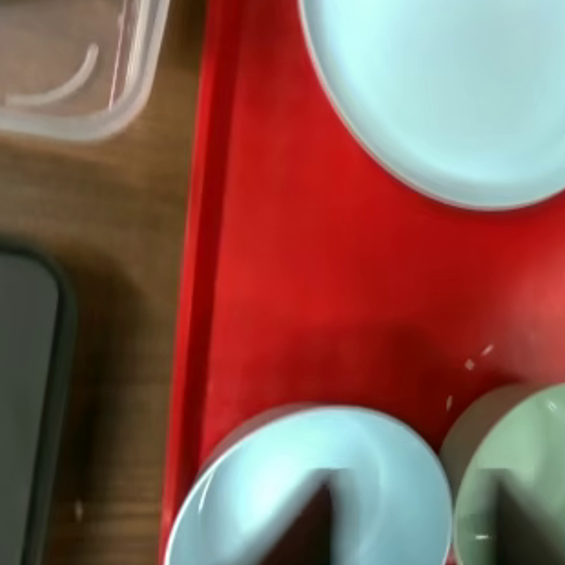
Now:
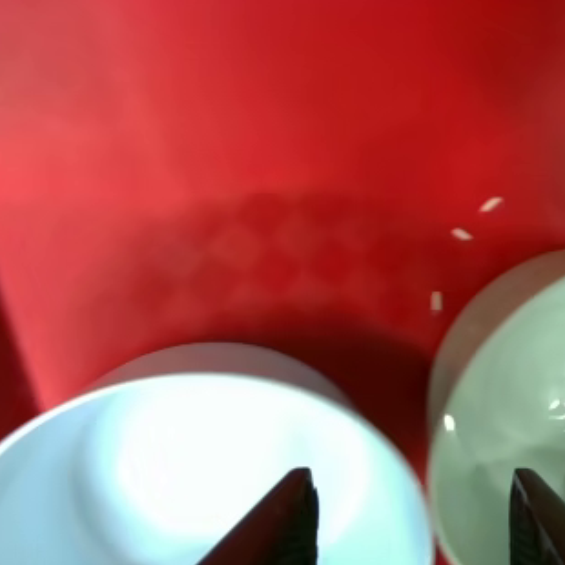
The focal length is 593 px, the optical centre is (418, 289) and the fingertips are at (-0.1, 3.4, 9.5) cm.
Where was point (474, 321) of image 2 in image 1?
[479, 414]
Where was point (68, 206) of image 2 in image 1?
[267, 309]
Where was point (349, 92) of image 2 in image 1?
[427, 276]
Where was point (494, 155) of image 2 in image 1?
[492, 323]
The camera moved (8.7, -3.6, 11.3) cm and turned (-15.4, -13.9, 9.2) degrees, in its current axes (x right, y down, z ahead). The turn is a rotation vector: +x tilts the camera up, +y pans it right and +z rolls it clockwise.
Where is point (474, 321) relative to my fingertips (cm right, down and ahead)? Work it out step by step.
In image 1: (479, 414)
Lens distortion: small
Corrected for the turn = (479, 414) rotated by (15.4, 13.9, -9.2) degrees = (636, 231)
Parallax in x = 636 - 474 = 162 px
Pixels from centre = 636 - 418 = 218 px
Depth = (focal length × move right - pixels from centre × move ahead) / parallax = (593 × 8.7 - 218 × 11.3) / 162 = (5159.1 - 2463.4) / 162 = 2695.7 / 162 = 16.6 cm
Right of the camera = (x - centre x) × depth / focal length = (474 - 418) × 16.6 / 593 = 1.6 cm
Down from the camera = (y - centre y) × depth / focal length = (321 - 289) × 16.6 / 593 = 0.9 cm
From the fingertips = (right, down, depth) - fingertips = (1.6, 0.9, 16.6) - (-0.1, 3.4, 9.5) = (1.7, -2.5, 7.1) cm
Between the fingers? no
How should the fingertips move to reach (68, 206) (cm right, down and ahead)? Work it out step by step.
In image 1: (267, 309)
Lens distortion: small
Corrected for the turn = (267, 309) rotated by (15.4, 13.9, -9.2) degrees = (405, 161)
Parallax in x = 405 - 68 = 337 px
Pixels from centre = 405 - 418 = -13 px
Depth = (focal length × move right - pixels from centre × move ahead) / parallax = (593 × 8.7 - (-13) × 11.3) / 337 = (5159.1 - (-146.9)) / 337 = 5306 / 337 = 15.7 cm
Right of the camera = (x - centre x) × depth / focal length = (68 - 418) × 15.7 / 593 = -9.3 cm
Down from the camera = (y - centre y) × depth / focal length = (206 - 289) × 15.7 / 593 = -2.2 cm
From the fingertips = (right, down, depth) - fingertips = (-9.3, -2.2, 15.7) - (-0.1, 3.4, 9.5) = (-9.2, -5.6, 6.2) cm
Between the fingers? no
